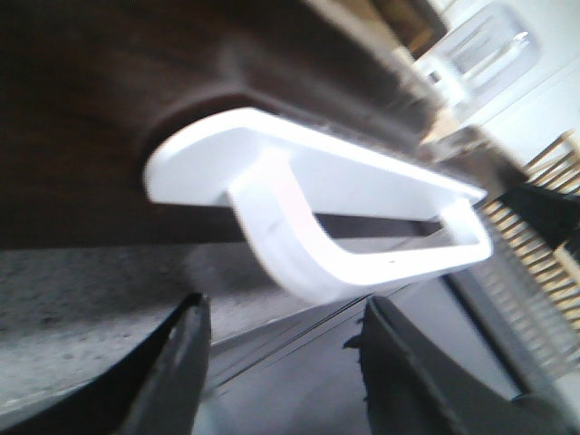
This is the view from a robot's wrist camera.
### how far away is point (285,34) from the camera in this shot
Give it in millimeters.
Roughly 73 millimeters from the viewpoint.

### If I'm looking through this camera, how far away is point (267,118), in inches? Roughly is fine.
Estimated at 3 inches.

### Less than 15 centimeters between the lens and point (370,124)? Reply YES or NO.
YES.

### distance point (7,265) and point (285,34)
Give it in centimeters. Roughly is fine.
Approximately 20 centimeters.

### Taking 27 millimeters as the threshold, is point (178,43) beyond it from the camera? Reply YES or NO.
YES.

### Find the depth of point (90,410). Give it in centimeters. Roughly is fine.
It's roughly 6 centimeters from the lens.

